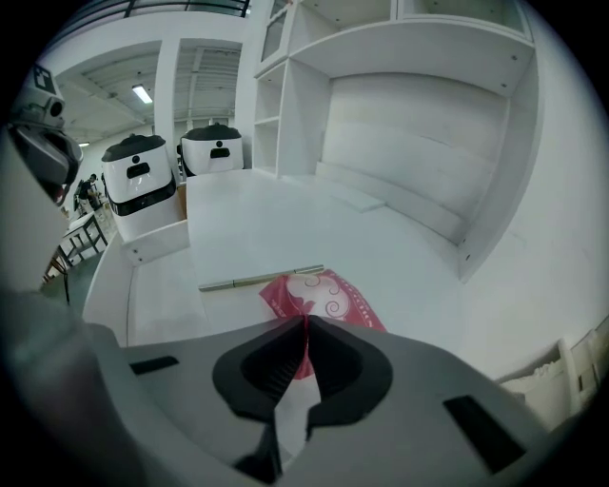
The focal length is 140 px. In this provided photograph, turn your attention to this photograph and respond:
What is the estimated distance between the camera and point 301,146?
1.868ft

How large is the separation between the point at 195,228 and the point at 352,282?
290 mm

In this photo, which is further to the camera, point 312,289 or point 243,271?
point 243,271

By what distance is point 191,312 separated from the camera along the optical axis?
0.750 feet

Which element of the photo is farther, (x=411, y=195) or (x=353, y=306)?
(x=411, y=195)

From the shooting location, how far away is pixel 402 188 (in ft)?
1.398

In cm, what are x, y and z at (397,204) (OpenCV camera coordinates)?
(33.0, -14.1, 45.4)

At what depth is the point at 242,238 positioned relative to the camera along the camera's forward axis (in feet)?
0.755

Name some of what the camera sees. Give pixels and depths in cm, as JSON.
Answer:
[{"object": "rod", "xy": [260, 281], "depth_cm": 16.7}, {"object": "packet", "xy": [324, 296], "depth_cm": 12.8}]

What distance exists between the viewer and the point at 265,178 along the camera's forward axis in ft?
1.899

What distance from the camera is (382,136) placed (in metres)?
0.418

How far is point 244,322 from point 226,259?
0.098 meters

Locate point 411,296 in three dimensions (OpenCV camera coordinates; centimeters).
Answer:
(15.3, 7.5, 17.3)

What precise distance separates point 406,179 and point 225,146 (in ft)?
4.313

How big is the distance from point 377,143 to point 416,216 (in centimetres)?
30.6

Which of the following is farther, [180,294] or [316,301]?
[180,294]

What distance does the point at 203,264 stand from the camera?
17.3cm

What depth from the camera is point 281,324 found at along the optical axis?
0.306ft
